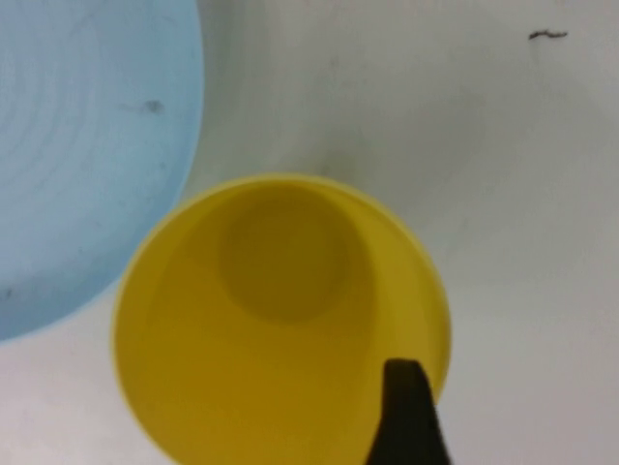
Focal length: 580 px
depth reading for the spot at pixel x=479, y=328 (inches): 10
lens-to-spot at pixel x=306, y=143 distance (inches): 9
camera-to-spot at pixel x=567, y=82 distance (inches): 9
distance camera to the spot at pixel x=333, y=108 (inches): 9
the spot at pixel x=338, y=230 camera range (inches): 9
